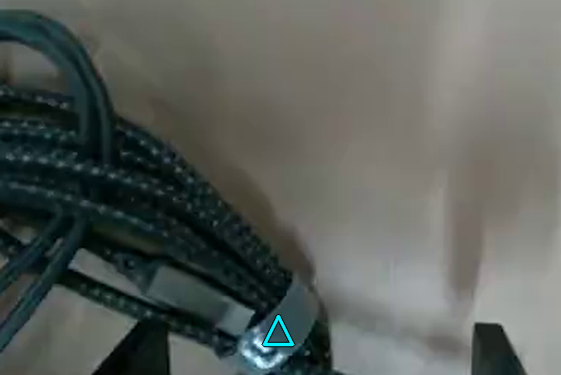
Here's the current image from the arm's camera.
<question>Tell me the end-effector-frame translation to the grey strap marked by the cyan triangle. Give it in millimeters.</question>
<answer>11 left, 5 up, 8 back</answer>
